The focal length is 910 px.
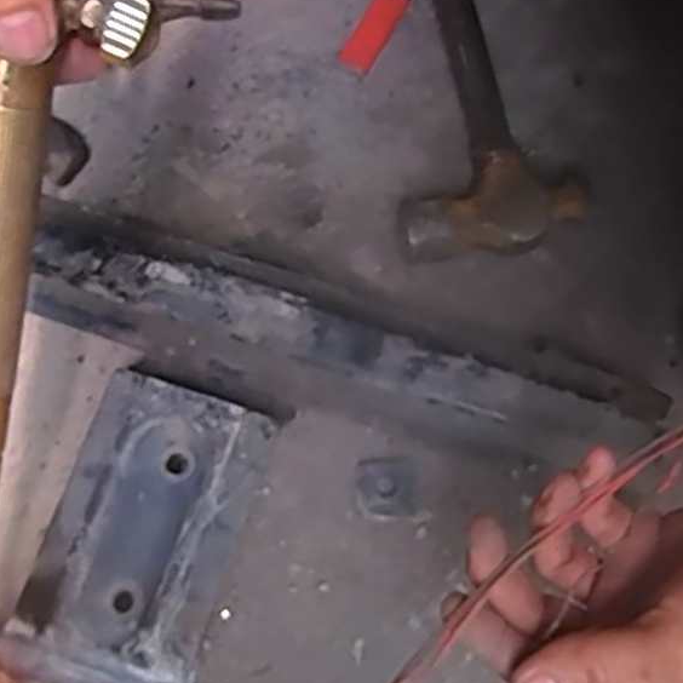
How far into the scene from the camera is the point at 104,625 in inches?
18.71

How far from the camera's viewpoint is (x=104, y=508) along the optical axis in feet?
1.569

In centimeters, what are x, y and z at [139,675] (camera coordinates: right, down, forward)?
(-9.4, 15.6, 45.8)

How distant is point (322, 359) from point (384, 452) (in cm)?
8.5

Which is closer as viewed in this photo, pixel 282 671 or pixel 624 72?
pixel 282 671

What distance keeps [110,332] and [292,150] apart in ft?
0.563

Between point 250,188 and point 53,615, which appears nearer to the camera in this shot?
point 53,615

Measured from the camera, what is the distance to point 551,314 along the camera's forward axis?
22.12 inches

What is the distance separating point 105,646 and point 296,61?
38.3 cm

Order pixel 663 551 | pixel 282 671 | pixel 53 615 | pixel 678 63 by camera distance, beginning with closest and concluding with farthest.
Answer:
pixel 663 551 < pixel 53 615 < pixel 282 671 < pixel 678 63

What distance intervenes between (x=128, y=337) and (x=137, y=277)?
0.132 ft

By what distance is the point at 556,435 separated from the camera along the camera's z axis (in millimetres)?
467

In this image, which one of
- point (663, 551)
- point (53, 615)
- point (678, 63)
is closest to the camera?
point (663, 551)

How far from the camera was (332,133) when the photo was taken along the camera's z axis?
604 millimetres

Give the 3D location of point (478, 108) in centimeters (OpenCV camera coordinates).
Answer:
(8.9, -15.0, 56.5)

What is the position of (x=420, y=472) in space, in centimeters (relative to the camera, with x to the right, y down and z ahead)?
(4.8, 7.5, 53.7)

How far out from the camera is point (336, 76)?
0.614 meters

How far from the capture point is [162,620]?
461 mm

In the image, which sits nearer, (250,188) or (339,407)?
(339,407)

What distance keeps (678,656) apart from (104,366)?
382 mm

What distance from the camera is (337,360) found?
19.11 inches

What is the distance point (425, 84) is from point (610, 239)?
16.5 centimetres

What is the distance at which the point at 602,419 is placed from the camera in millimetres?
465
